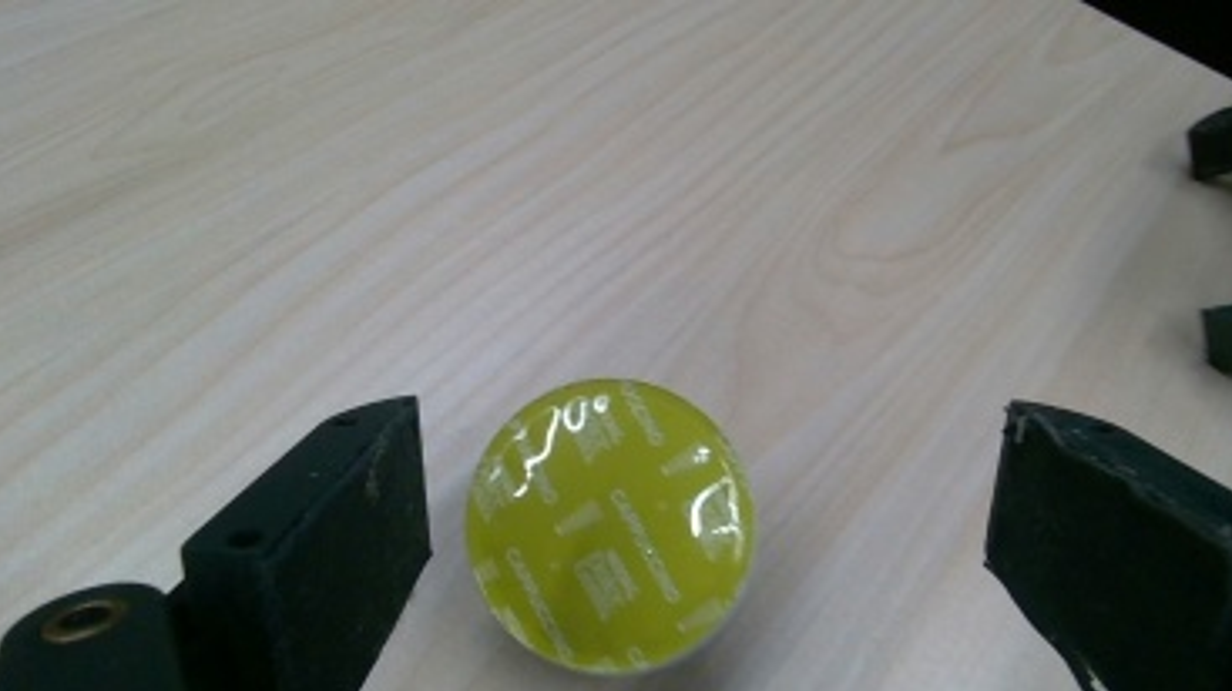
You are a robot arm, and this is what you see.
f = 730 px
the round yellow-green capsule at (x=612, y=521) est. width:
5.3 centimetres
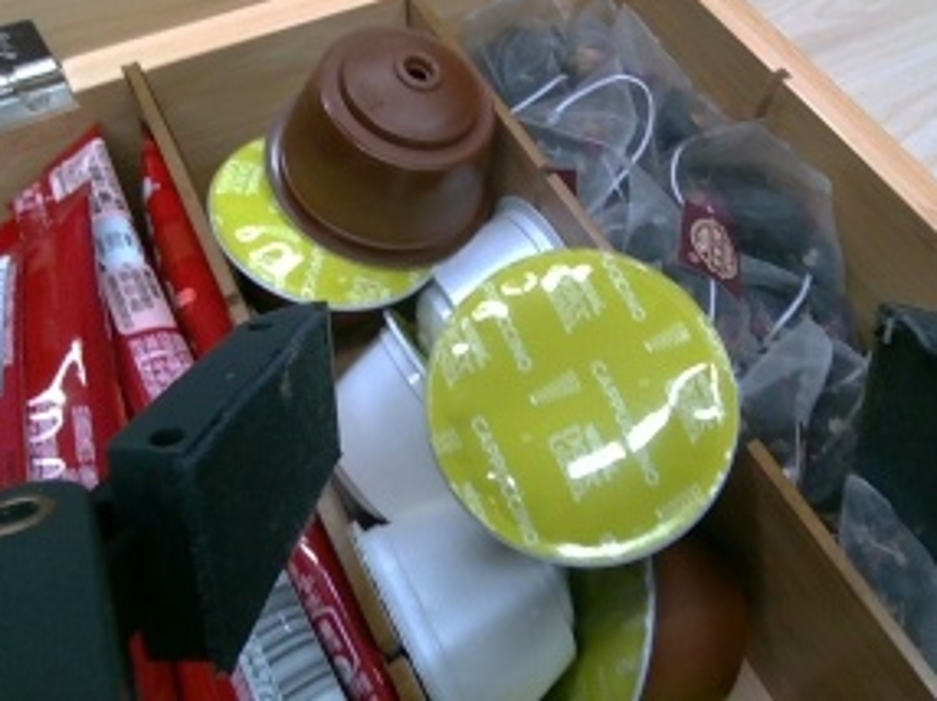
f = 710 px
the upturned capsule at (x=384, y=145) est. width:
4.6 centimetres
